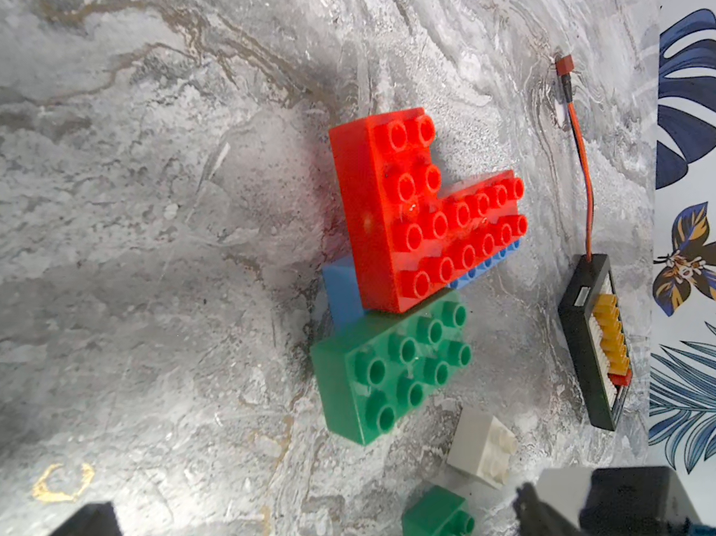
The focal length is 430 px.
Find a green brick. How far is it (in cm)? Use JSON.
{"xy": [385, 364], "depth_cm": 13.8}
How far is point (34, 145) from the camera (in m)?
0.110
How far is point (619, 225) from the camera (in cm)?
42.4
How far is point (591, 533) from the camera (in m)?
0.169
